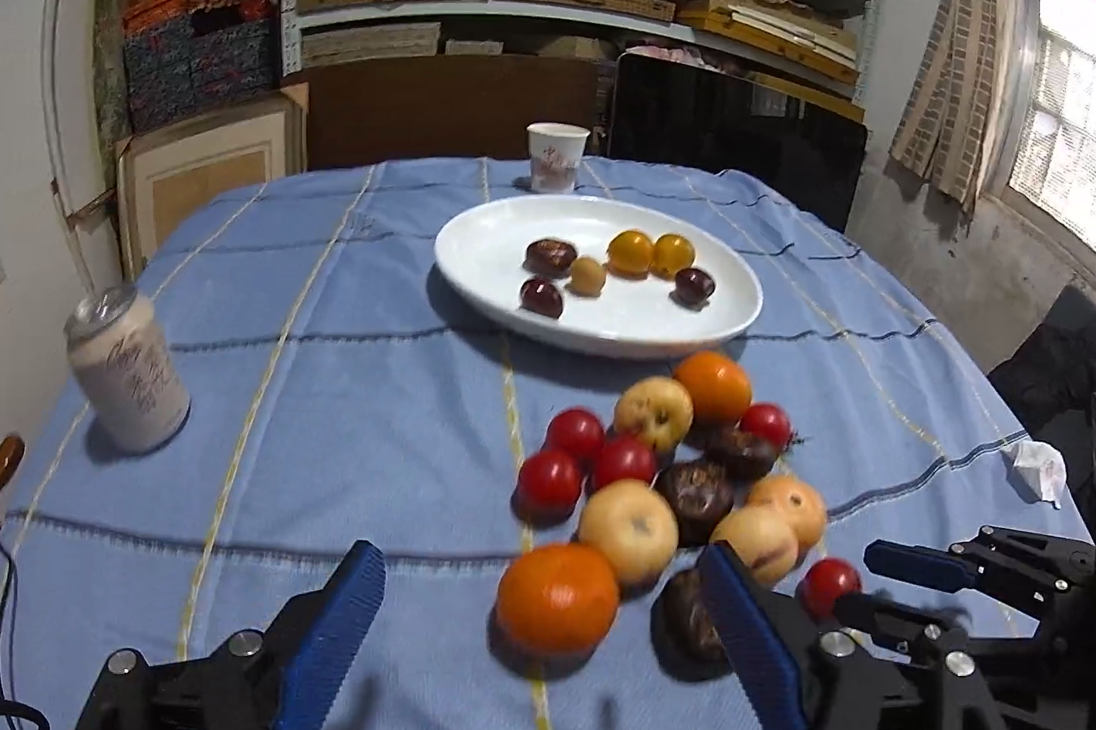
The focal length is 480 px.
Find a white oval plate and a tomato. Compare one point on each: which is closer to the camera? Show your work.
White oval plate: at (635, 318), depth ≈ 33.7 cm
Tomato: at (575, 429), depth ≈ 22.9 cm
Compare the depths: 22.9 < 33.7
Answer: tomato
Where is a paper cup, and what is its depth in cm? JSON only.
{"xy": [558, 144], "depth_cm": 47.9}
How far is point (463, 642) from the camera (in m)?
0.175
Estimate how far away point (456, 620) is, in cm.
18.1
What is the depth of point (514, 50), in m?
1.083
